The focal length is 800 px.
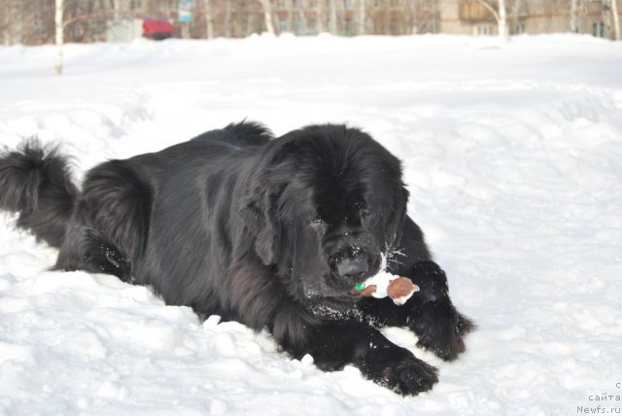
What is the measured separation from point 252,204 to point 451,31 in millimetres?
42414

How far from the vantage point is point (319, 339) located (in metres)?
3.24

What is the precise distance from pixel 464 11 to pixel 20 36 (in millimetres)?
23200

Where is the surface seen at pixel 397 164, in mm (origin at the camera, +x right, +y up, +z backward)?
(383, 190, -3512)

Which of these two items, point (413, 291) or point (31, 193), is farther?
point (31, 193)

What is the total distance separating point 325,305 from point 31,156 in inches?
98.4

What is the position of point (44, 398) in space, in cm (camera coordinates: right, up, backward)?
(-84, -60, -250)

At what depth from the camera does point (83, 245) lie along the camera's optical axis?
4375 mm

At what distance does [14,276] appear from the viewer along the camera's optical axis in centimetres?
407

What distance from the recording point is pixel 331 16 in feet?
140

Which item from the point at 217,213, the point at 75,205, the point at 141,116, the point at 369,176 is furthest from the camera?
the point at 141,116

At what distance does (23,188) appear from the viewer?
4844mm

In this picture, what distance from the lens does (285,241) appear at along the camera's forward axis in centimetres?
333

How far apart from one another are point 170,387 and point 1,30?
3977 centimetres

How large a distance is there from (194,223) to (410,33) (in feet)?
135

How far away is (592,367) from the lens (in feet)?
9.91

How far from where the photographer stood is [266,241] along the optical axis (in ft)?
10.9

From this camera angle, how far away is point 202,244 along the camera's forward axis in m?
4.07

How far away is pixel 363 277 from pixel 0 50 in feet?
86.6

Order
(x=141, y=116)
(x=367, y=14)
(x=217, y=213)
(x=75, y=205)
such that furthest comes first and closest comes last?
1. (x=367, y=14)
2. (x=141, y=116)
3. (x=75, y=205)
4. (x=217, y=213)

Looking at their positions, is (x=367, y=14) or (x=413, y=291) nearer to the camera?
(x=413, y=291)

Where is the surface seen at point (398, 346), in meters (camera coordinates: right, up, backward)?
(0.35, -0.54, -3.13)
